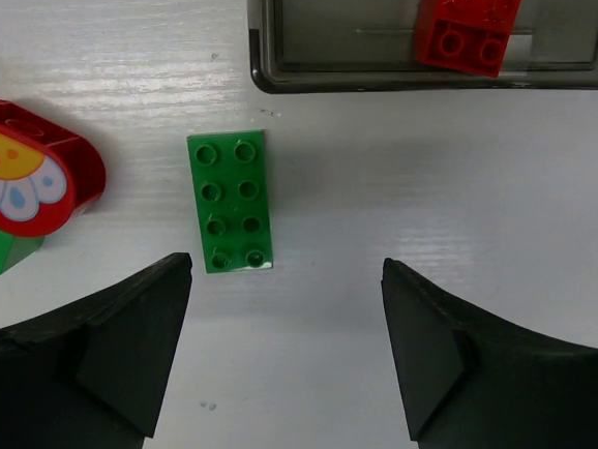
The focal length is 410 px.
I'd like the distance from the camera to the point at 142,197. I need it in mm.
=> 184mm
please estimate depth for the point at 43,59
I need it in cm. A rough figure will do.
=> 16cm
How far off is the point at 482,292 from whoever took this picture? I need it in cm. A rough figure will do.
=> 21cm
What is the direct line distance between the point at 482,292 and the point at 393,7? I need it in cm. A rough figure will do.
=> 14cm
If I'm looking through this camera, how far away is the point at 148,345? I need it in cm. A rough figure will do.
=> 11cm
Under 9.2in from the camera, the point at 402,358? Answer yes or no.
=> Yes
